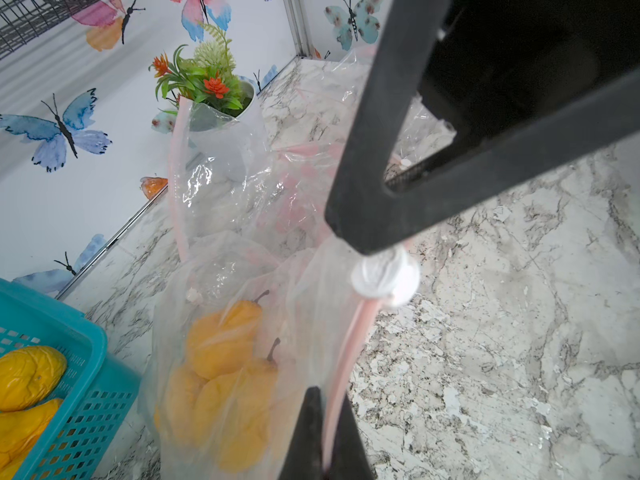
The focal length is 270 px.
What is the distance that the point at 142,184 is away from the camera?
53.6 cm

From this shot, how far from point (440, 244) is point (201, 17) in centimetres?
58.4

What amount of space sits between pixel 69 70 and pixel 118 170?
0.493 feet

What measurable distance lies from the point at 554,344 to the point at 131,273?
0.565 m

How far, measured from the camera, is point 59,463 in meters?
0.248

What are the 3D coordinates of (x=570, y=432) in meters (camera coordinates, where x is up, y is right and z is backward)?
(-0.160, 0.222, -0.237)

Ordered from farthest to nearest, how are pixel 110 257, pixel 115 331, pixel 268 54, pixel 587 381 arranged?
pixel 268 54 → pixel 110 257 → pixel 115 331 → pixel 587 381

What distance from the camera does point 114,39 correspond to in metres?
0.435

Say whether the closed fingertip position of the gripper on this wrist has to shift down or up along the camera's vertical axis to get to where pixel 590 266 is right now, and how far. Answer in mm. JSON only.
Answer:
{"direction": "up", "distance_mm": 24}

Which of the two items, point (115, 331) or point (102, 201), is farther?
point (102, 201)

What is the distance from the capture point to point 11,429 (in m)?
0.288

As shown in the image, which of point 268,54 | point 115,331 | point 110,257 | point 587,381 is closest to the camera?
point 587,381

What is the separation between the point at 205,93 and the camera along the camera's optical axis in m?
0.362

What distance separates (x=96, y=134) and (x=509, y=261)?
64.9 centimetres

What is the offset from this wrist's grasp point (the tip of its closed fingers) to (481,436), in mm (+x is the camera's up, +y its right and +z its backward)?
(-118, 149, -152)

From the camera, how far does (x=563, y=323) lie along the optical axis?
0.928 ft

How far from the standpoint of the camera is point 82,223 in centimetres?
47.3

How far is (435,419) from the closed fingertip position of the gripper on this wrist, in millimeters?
228

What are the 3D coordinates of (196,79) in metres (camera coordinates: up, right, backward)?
(0.200, -0.164, -0.360)

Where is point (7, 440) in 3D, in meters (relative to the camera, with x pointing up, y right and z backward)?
(-0.202, -0.338, -0.282)

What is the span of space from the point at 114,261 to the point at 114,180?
0.488 ft

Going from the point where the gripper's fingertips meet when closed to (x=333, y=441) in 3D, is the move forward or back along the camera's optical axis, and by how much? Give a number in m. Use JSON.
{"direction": "back", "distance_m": 0.028}

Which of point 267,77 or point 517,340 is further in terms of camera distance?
point 267,77

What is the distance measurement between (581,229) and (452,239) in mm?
147

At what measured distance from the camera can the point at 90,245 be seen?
49.2cm

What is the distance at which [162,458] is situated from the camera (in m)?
0.266

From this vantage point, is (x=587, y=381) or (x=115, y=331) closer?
(x=587, y=381)
